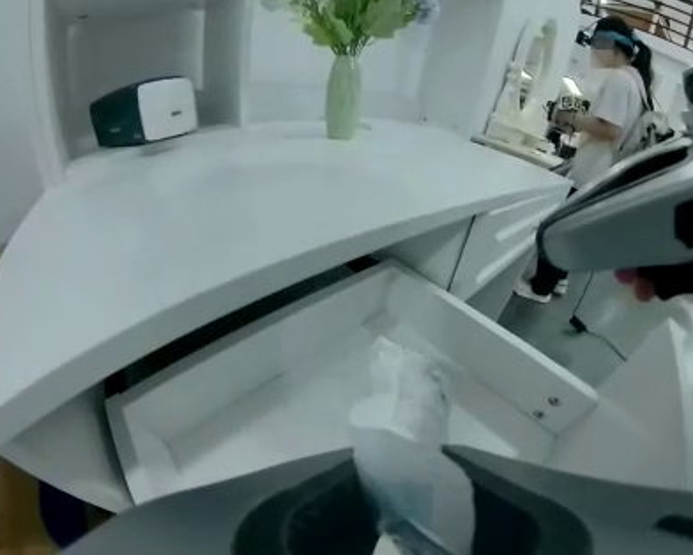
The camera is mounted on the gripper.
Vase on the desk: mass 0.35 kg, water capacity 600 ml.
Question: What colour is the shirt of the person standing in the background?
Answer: White

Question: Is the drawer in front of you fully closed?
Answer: No, it's open.

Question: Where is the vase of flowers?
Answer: The vase is standing on the white desktop, near the back.

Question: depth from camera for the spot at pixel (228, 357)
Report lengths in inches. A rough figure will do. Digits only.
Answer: 9

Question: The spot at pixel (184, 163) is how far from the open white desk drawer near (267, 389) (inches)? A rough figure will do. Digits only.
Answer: 10

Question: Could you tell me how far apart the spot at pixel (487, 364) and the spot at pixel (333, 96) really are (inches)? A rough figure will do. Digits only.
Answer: 17

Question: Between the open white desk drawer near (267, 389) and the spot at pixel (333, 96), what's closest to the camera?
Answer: open white desk drawer near (267, 389)

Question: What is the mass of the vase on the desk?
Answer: 0.35 kg

